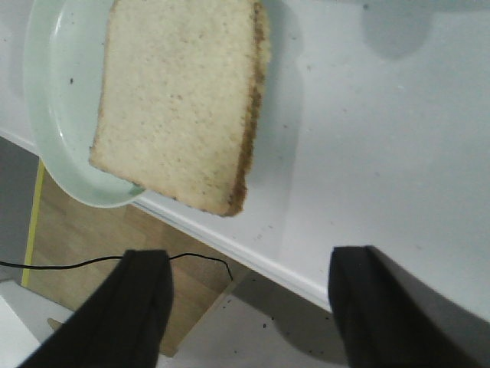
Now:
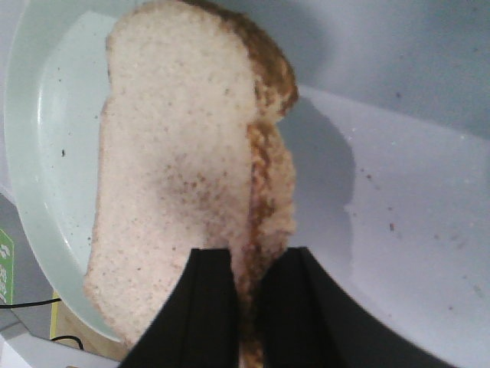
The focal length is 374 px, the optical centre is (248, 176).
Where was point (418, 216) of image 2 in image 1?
[318, 55]
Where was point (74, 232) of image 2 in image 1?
[82, 140]
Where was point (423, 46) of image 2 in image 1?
out of view
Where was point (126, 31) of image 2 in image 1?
out of view
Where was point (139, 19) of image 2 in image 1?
out of view
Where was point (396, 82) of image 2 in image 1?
out of view
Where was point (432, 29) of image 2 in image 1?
out of view
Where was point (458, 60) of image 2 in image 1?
out of view
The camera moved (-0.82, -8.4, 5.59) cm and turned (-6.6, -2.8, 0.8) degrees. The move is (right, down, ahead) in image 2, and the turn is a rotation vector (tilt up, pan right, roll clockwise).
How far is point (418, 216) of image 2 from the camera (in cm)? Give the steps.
Same point in image 1: (318, 55)
Lens distortion: small
With the camera's turn undone = (318, 55) rotated by (6.6, 2.8, -0.8) degrees = (339, 3)
Shift in y = 3 - 216 = -213 px
Pixels from centre = 3 - 176 = -173 px
Depth = (focal length * move down - pixels from centre * move ahead) / shift = (374 * (-8.4) - (-173) * 5.59) / (-213) = (-3141.6 - (-967.07)) / (-213) = -2174.53 / (-213) = 10.2 cm
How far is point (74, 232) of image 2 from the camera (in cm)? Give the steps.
Same point in image 1: (82, 140)
Lens distortion: small
With the camera's turn undone = (82, 140) rotated by (6.6, 2.8, -0.8) degrees = (100, 99)
Shift in y = 99 - 232 = -133 px
Pixels from centre = 99 - 176 = -77 px
Depth = (focal length * move down - pixels from centre * move ahead) / shift = (374 * (-8.4) - (-77) * 5.59) / (-133) = (-3141.6 - (-430.43)) / (-133) = -2711.17 / (-133) = 20.4 cm
